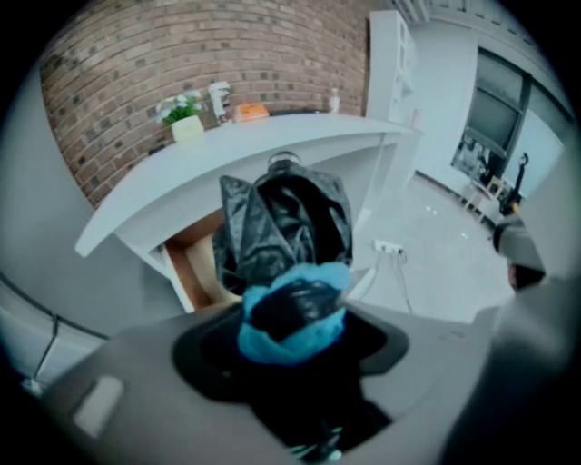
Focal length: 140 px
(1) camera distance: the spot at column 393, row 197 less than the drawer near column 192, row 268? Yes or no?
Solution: no
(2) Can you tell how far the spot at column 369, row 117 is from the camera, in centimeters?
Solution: approx. 101.0 centimeters
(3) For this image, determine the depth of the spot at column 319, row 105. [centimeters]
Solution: approx. 75.9 centimeters
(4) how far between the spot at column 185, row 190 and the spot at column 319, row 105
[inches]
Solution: approx. 43.0 inches
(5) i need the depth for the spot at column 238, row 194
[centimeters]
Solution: approx. 9.3 centimeters
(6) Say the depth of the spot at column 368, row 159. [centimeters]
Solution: approx. 56.0 centimeters
